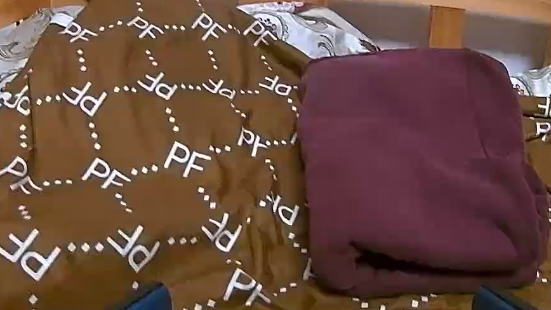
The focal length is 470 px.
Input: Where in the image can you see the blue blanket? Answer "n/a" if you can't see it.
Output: n/a
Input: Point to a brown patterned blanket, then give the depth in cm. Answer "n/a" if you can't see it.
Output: (114,176), 34.0 cm
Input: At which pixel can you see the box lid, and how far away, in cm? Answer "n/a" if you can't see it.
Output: n/a
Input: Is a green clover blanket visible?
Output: no
